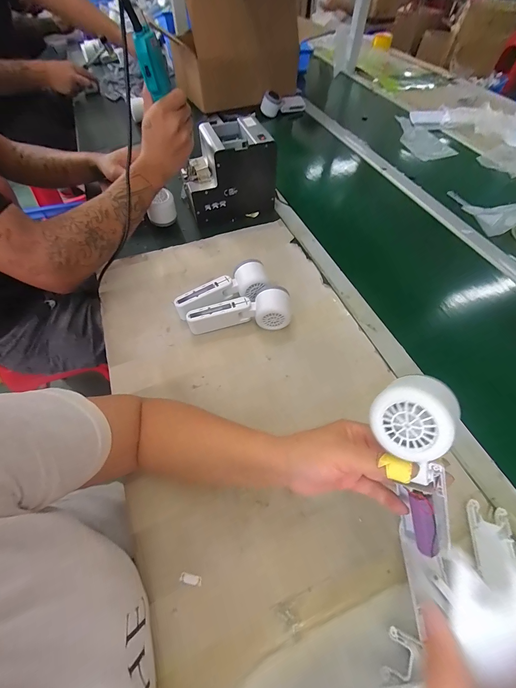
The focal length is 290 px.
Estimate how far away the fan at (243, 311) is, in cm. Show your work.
Edges: (186, 315), (291, 310)
Actual span ≈ 17.1 cm
Span in pixels = √((291 - 186)² + (315 - 310)²) = 105 px
Distance = focal length × actual span / span in pixels = 290 × 17.1 / 105 = 47.2 cm
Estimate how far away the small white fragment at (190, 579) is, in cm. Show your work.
Edges: (179, 577), (201, 582)
Actual span ≈ 2.4 cm
Span in pixels = √((201 - 179)² + (582 - 577)²) = 23 px
Distance = focal length × actual span / span in pixels = 290 × 2.4 / 23 = 30.3 cm
